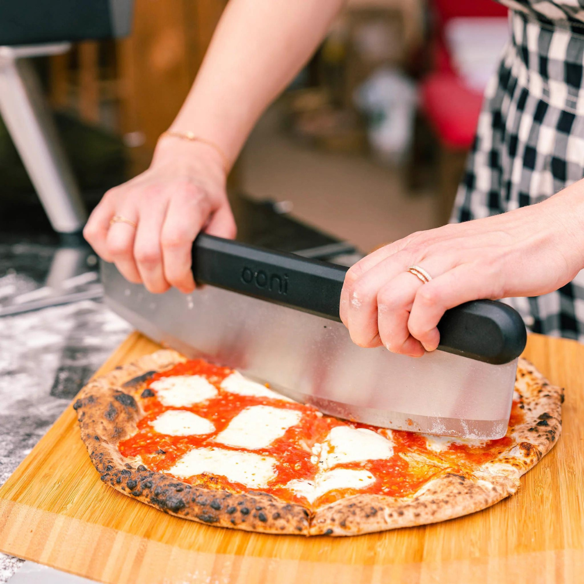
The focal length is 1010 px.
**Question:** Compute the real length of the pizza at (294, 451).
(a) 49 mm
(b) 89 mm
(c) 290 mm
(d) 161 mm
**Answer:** c

